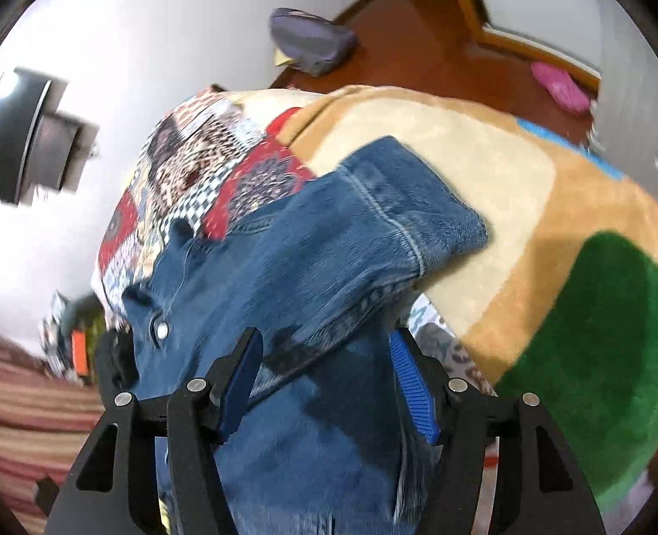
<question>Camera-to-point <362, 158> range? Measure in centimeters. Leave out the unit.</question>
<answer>17.4</answer>
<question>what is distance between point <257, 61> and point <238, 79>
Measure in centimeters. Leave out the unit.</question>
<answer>15.4</answer>
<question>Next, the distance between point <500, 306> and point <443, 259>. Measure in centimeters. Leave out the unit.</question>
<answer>4.0</answer>
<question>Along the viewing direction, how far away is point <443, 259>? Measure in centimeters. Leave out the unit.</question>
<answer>13.1</answer>
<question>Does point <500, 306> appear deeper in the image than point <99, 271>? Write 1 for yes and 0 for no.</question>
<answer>0</answer>
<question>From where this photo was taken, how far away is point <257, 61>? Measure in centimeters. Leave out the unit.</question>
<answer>109.6</answer>
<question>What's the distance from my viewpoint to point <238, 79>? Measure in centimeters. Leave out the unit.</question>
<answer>112.2</answer>
